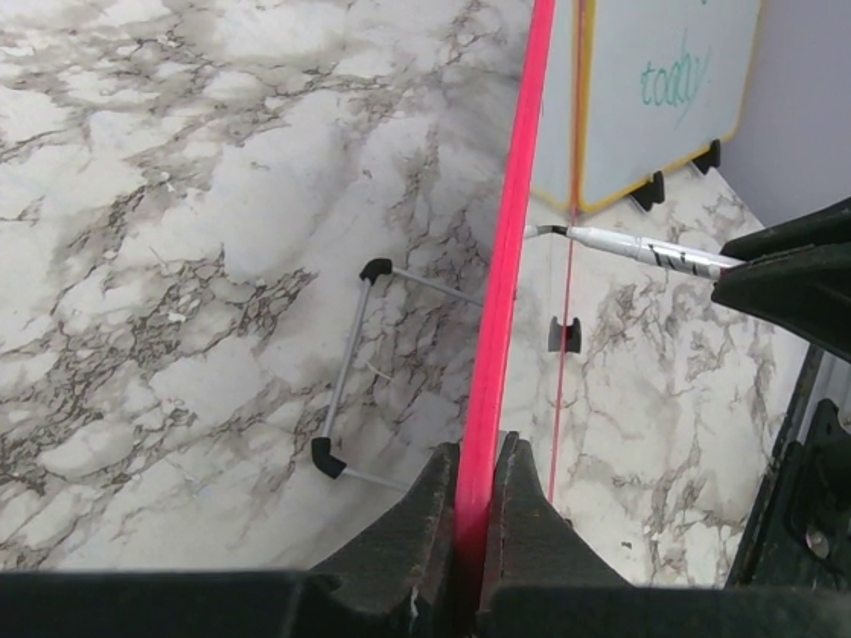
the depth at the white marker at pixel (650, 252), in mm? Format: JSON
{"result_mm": 259}
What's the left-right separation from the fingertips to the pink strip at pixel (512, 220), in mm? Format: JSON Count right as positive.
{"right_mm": 8}
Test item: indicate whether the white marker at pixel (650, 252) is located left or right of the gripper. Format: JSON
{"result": "right"}
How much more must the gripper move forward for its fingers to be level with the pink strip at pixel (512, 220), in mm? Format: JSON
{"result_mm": 32}
